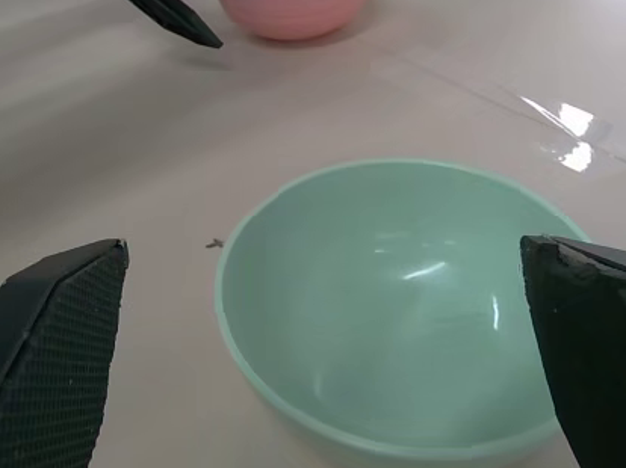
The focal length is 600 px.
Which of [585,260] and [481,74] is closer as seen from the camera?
[585,260]

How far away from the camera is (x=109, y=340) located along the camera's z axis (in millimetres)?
92

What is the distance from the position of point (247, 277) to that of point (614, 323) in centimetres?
14.9

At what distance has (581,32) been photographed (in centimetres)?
44.9

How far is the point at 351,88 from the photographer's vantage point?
39.6 cm

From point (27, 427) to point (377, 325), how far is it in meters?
0.19

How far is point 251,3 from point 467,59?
15.8 cm

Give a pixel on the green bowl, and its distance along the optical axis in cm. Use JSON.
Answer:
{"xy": [399, 313], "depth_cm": 25.4}

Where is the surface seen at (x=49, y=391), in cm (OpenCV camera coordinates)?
(-3.1, 1.8, 6.8)

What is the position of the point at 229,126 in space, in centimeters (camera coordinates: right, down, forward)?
(-5.3, -6.8, 36.5)

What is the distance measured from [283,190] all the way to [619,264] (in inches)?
6.36

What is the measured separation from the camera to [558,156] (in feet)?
1.10

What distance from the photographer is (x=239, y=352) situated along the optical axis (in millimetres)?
171

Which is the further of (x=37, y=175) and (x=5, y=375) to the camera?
(x=37, y=175)

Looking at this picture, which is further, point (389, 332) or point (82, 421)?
point (389, 332)

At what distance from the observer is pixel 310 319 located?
23.8cm

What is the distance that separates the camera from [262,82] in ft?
1.33

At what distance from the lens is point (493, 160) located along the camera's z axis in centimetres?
33.5
